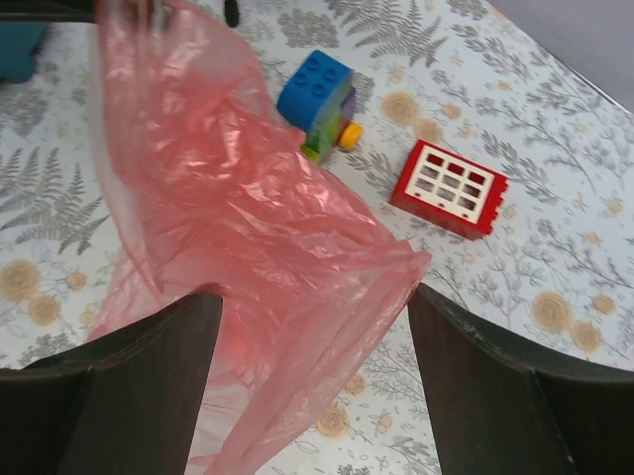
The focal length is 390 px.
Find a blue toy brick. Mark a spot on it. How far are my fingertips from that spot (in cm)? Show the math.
Where the fingertips would meet: pixel (313, 292), depth ≈ 14.9 cm
Blue toy brick: pixel (322, 78), depth ≈ 29.0 cm
Forward = object depth − fingertip depth = 29.0 − 14.9 = 14.1 cm
Right of the fingertips ≈ 0.5 cm
Down from the fingertips ≈ -14.1 cm
Distance = √(forward² + right² + down²) = √(14.1² + 0.5² + (-14.1)²) = 19.9 cm
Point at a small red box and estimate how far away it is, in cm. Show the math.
Position in the image: (443, 188)
Opposite edges: (403, 170), (497, 212)
Span in pixels = √((497 − 403)² + (212 − 170)²) = 103 px
Actual span ≈ 9.7 cm
Distance = focal length × actual span / span in pixels = 390 × 9.7 / 103 = 36.7 cm
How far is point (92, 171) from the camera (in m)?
0.40
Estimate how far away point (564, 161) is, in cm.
41.8
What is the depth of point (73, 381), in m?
0.06
